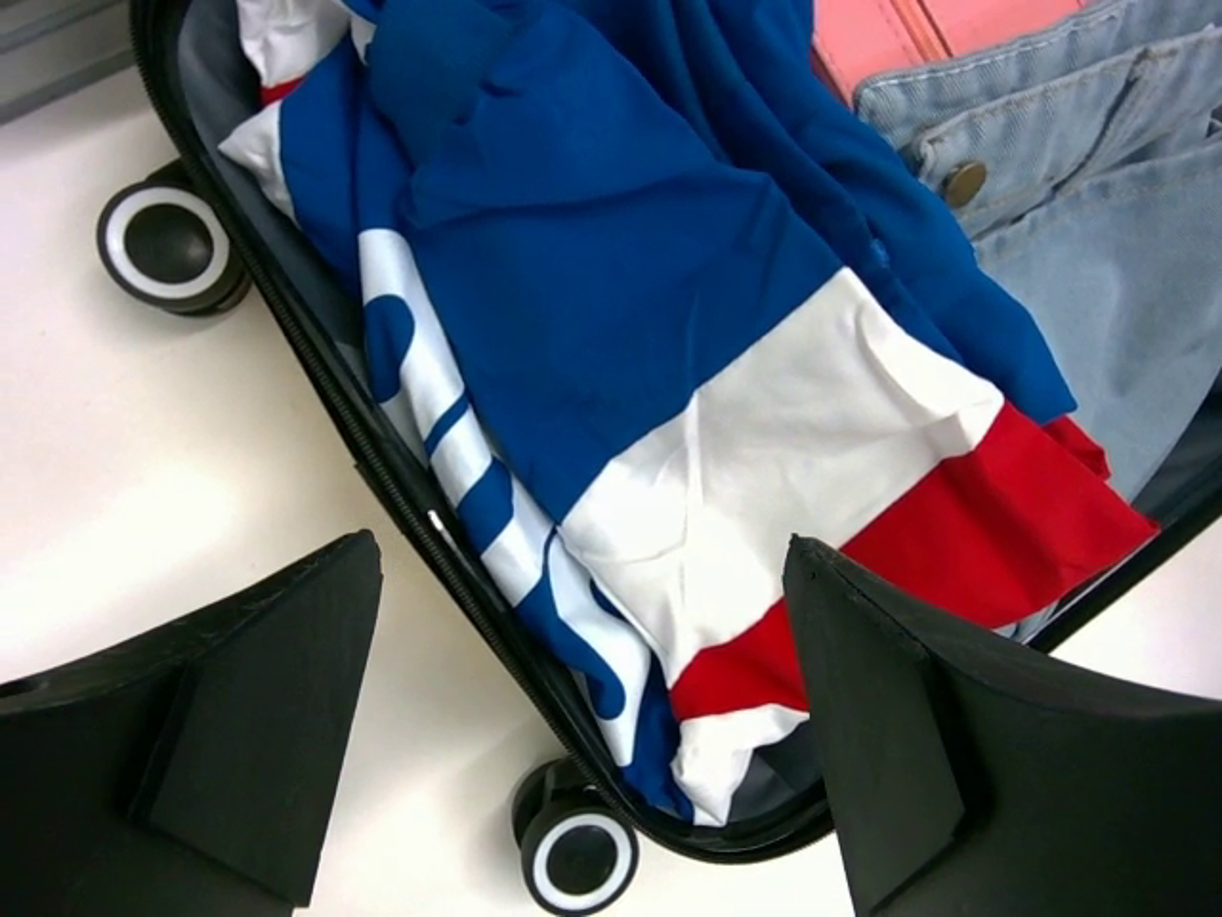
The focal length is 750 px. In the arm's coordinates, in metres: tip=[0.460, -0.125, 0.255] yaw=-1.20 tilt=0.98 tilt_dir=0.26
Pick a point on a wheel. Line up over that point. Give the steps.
Wheel: pixel (575, 862)
Where the gripper would land: (541, 545)
Error right in the image ≈ 0.019 m
Error up in the image ≈ -0.145 m
Image right, in the arm's axes = (cos(yaw), sin(yaw)) = (cos(-1.20), sin(-1.20)) = (0.362, -0.932)
Image up, in the arm's axes = (-sin(yaw), cos(yaw)) = (0.932, 0.362)
Move = error right * image right + error up * image up = 0.019 * (0.362, -0.932) + (-0.145) * (0.932, 0.362) = (-0.128, -0.070) m
New position = tip + move = (0.460, -0.125) + (-0.128, -0.070) = (0.332, -0.195) m
Length of the move = sqrt((-0.128)^2 + (-0.070)^2) = 0.146 m
Already lined up (within 0.02 m)? 0.146 >= 0.02, so no
